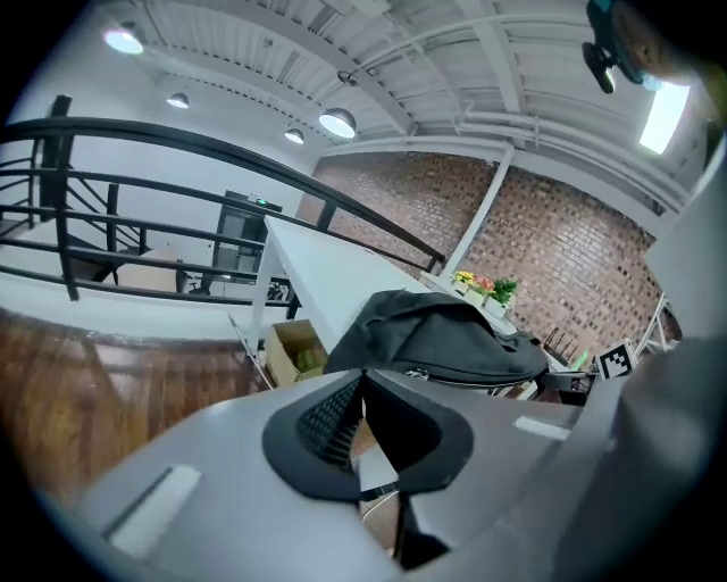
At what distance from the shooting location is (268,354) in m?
0.84

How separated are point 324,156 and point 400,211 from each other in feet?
14.61

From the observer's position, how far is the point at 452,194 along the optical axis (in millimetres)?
1950

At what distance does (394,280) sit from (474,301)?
0.77 meters

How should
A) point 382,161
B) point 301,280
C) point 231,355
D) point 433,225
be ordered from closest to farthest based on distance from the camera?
1. point 301,280
2. point 231,355
3. point 433,225
4. point 382,161

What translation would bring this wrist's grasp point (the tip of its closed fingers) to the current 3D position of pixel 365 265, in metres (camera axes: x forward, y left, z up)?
(0.445, 0.001, 0.129)

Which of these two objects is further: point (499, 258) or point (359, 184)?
point (359, 184)

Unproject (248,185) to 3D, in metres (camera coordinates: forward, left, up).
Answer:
(4.131, 3.445, 3.080)

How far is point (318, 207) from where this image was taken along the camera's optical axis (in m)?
4.56

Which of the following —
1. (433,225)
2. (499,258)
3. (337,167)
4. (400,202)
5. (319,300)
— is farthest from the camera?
(337,167)

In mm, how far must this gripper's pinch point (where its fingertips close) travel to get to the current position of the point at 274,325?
844

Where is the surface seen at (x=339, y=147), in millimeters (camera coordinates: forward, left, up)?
(3899, 659, 3870)

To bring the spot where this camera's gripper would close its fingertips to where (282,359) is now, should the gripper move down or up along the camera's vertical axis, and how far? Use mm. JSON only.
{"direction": "down", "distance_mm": 284}

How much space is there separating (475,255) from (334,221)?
10.292 ft

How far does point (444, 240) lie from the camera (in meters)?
2.01

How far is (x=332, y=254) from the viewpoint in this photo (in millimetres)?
499

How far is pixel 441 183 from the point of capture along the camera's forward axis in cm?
206.4

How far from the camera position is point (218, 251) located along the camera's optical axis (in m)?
4.46

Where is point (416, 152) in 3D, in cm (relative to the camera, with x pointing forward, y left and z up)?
(237.9, -89.2, 228.1)

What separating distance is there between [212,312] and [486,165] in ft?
10.24

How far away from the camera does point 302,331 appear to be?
951mm

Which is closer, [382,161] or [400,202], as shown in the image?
[400,202]

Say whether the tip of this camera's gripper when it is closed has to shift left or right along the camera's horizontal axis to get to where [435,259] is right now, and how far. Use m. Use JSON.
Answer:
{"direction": "right", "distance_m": 0.828}

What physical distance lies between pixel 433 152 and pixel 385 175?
963 millimetres

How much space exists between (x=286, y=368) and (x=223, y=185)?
580.6 centimetres

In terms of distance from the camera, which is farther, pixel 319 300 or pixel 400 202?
pixel 400 202

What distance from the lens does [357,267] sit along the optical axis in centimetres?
48.5
